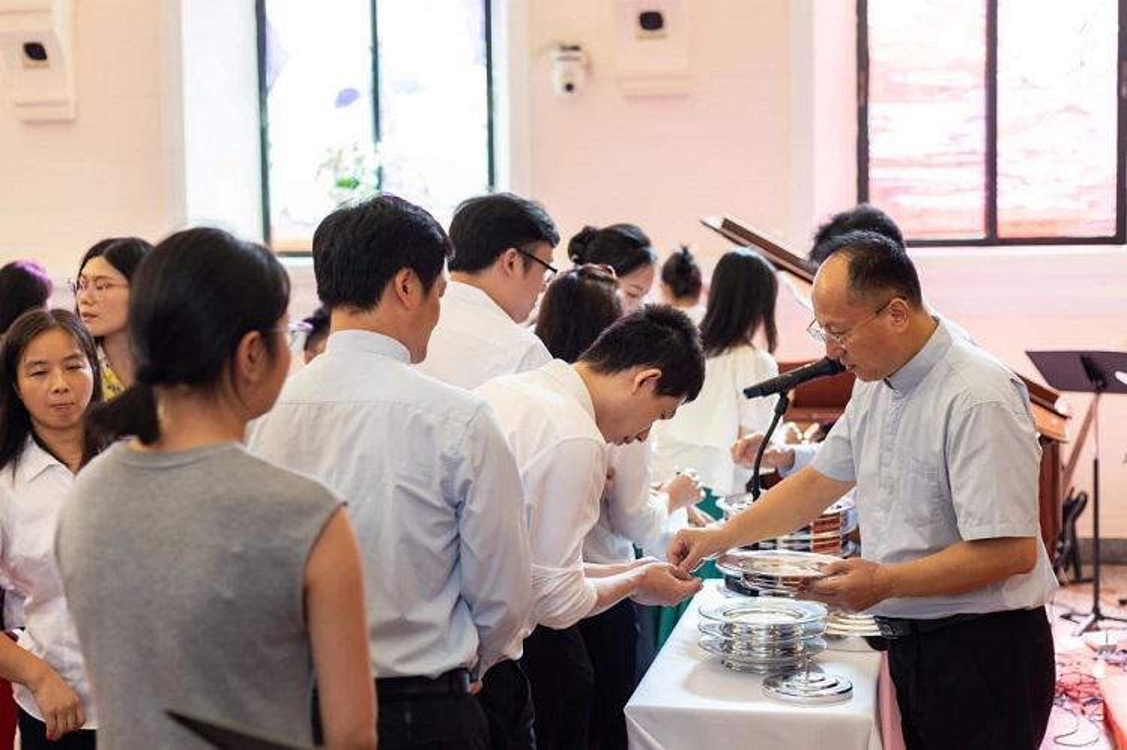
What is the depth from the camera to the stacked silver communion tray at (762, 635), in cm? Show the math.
Opposite edges: (699, 633), (825, 633)
Physical size parallel to the image plane ≈ 26.3 cm
Size in the image = 825 - 699 = 126 px
Focal length ≈ 1460 px
Distance from the camera = focal length * physical size / size in the image = 1460 * 26.3 / 126 = 304.7 cm
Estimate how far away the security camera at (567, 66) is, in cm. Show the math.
Opposite edges: (570, 43), (570, 95)
Physical size parallel to the image plane ≈ 26.9 cm
Size in the image = 95 - 43 = 52 px
Distance from the camera = focal length * physical size / size in the image = 1460 * 26.9 / 52 = 755.3 cm
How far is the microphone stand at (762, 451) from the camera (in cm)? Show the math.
Opposite edges: (786, 390), (752, 497)
Physical size parallel to the image plane ≈ 24.9 cm
Size in the image = sqrt((786 - 752)^2 + (497 - 390)^2) = 112 px
Distance from the camera = focal length * physical size / size in the image = 1460 * 24.9 / 112 = 324.6 cm
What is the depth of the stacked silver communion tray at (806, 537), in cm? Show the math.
Opposite edges: (723, 519), (857, 521)
Physical size parallel to the image plane ≈ 33.5 cm
Size in the image = sqrt((857 - 723)^2 + (521 - 519)^2) = 134 px
Distance from the camera = focal length * physical size / size in the image = 1460 * 33.5 / 134 = 365.0 cm
